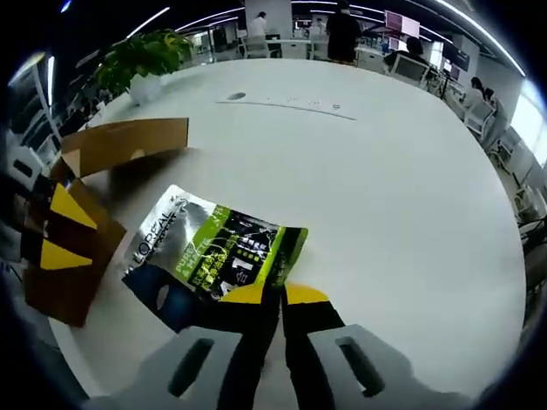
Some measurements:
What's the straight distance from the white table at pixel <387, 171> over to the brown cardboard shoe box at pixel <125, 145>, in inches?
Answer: 11
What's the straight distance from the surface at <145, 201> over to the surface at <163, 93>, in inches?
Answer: 23
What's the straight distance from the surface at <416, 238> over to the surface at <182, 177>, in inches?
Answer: 10
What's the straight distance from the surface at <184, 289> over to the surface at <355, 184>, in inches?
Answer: 7
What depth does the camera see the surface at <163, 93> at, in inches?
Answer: 20
